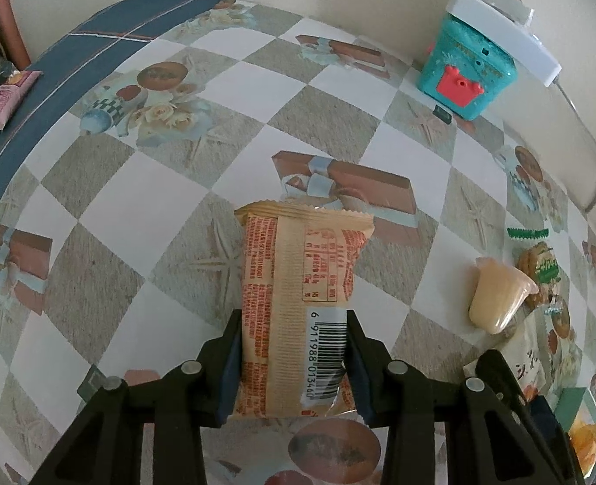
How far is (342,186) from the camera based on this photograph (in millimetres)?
161

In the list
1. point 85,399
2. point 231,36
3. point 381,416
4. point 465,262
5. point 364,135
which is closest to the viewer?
point 381,416

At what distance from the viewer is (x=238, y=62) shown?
0.632 feet

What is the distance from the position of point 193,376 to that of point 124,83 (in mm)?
243

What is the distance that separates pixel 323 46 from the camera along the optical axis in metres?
0.220

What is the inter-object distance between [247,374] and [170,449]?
0.154ft

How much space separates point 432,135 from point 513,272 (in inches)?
5.23

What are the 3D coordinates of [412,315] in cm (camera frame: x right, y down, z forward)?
(6.5, 4.1, 13.9)

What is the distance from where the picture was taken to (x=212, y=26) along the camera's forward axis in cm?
21.5

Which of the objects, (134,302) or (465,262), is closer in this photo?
(134,302)

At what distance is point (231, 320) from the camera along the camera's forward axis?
99 millimetres

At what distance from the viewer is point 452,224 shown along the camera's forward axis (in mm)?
165

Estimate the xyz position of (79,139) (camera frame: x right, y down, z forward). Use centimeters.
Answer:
(-17.0, -8.2, 14.7)

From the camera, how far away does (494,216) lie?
0.176m

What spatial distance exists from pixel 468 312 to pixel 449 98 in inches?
7.85

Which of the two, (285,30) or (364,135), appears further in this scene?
(285,30)

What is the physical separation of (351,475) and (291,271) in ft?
0.394

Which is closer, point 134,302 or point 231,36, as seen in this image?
point 134,302

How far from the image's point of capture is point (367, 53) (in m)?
0.227

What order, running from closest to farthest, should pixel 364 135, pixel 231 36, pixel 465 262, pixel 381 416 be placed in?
pixel 381 416
pixel 465 262
pixel 364 135
pixel 231 36

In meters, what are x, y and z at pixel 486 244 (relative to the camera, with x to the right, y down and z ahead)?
(0.141, 0.000, 0.165)

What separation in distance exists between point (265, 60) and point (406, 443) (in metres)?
0.264

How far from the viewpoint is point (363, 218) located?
0.371ft
